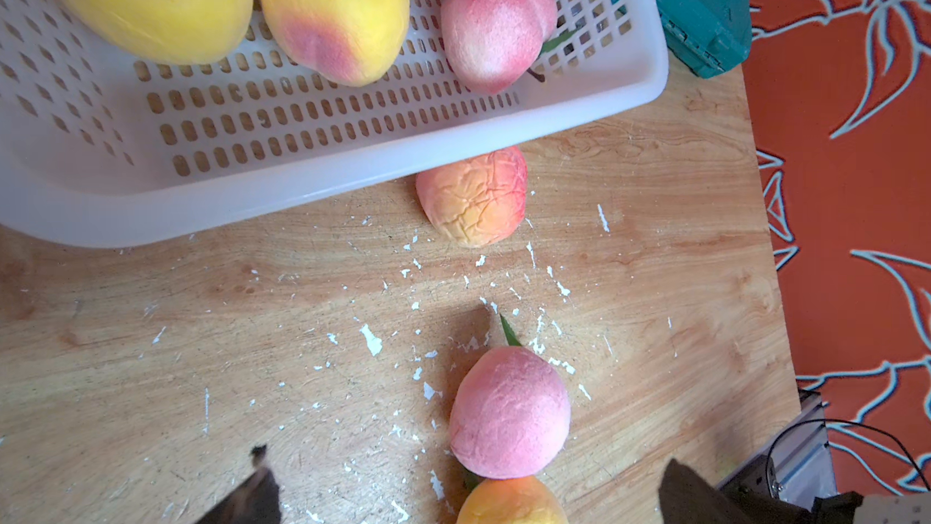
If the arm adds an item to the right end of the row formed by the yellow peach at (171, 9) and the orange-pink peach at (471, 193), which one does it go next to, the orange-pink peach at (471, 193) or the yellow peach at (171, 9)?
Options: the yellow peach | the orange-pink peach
the orange-pink peach
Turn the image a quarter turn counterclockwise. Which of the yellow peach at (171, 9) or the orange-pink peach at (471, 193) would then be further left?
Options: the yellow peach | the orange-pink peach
the yellow peach
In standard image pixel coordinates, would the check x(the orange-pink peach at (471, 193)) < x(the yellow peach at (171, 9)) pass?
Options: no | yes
no
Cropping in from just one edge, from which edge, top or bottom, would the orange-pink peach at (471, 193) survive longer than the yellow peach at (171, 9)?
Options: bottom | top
top
